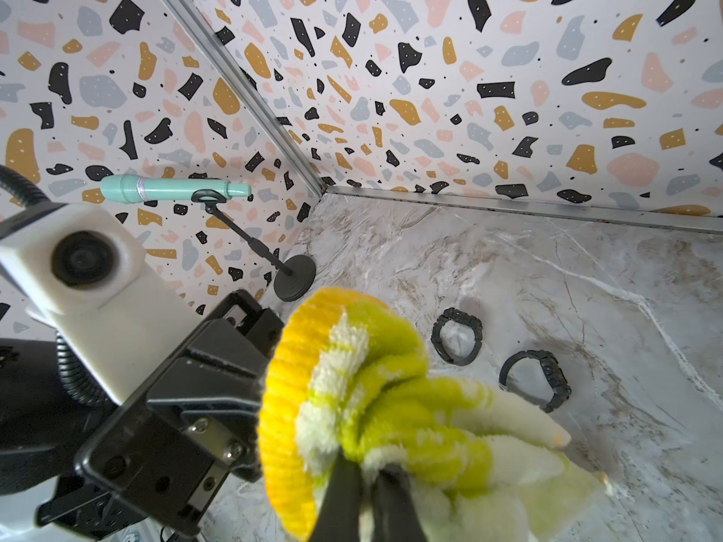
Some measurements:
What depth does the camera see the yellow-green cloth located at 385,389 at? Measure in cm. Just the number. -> 8.6
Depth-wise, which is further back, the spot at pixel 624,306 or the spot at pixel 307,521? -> spot at pixel 624,306
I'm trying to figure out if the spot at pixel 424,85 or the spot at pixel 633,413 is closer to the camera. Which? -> spot at pixel 633,413
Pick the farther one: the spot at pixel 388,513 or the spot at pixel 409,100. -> spot at pixel 409,100
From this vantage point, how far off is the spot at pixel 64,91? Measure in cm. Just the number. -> 49.6
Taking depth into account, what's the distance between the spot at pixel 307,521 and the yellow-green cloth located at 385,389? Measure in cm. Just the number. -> 4.3
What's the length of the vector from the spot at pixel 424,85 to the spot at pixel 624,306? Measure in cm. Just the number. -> 42.0
